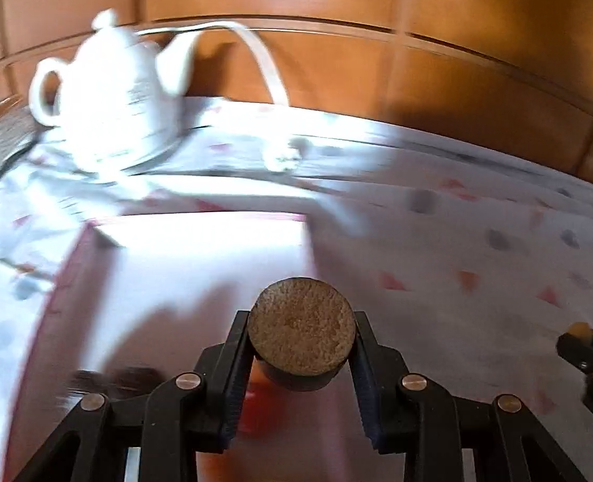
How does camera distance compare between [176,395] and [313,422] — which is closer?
[176,395]

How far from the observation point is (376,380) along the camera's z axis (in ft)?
0.26

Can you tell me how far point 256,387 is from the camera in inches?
6.30

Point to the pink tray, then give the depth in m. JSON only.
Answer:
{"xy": [59, 291], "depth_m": 0.188}

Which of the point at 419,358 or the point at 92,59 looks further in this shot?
the point at 92,59

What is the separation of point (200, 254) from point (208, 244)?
1.2 centimetres

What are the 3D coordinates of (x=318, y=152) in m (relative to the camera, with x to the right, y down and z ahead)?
(0.028, -0.112, 0.398)

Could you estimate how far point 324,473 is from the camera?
0.14 meters

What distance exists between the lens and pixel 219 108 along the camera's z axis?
41.7 centimetres

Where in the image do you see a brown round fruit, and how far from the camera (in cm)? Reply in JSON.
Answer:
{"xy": [302, 328], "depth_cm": 10.0}

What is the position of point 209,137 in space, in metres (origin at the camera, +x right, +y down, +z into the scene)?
(-0.116, -0.138, 0.408)

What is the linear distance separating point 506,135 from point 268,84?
37.4 cm

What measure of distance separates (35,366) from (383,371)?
8.14 inches

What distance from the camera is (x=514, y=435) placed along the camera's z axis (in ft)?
0.17

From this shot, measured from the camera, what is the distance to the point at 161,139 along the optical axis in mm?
351

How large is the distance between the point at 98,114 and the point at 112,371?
0.869 ft

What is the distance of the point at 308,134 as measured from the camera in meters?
0.43

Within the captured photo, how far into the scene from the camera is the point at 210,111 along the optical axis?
1.377ft
